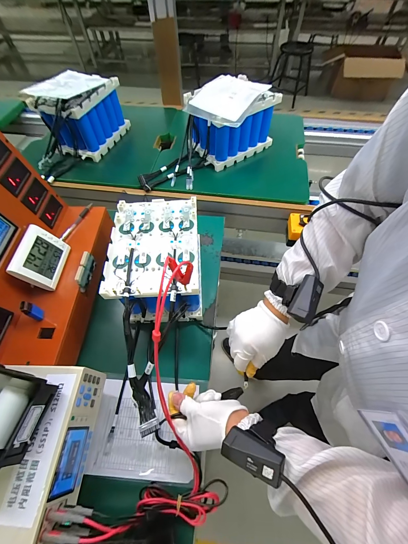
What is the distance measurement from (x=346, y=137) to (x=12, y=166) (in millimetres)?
1114

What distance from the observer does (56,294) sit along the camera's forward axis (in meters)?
0.518

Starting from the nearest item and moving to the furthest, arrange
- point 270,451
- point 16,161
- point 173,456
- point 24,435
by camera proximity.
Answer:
point 270,451 < point 24,435 < point 173,456 < point 16,161

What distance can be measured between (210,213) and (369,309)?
1.859 ft

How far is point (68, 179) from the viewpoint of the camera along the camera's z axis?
774 millimetres

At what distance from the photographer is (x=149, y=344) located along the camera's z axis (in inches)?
21.66

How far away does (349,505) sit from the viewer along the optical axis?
241mm

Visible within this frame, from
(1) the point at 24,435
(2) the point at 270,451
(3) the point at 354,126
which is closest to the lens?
(2) the point at 270,451

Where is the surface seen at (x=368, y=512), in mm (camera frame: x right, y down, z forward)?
(157, 229, 226)

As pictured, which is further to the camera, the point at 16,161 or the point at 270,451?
the point at 16,161

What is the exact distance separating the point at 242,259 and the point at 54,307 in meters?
0.752

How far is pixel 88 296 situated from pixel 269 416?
0.981 meters

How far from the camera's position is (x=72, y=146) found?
2.596 ft

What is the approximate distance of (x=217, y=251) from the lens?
25.52 inches

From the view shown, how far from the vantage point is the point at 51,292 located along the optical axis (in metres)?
0.513

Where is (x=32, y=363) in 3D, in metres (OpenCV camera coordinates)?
(-0.309, 0.165, 0.429)

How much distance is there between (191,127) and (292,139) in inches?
14.96

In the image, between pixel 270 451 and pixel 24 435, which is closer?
pixel 270 451

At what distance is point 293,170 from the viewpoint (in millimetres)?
837

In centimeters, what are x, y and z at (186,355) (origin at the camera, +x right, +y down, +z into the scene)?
(-3.9, 18.3, 52.4)

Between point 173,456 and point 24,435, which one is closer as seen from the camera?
point 24,435

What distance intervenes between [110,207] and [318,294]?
0.711m

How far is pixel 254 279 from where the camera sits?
105.6cm
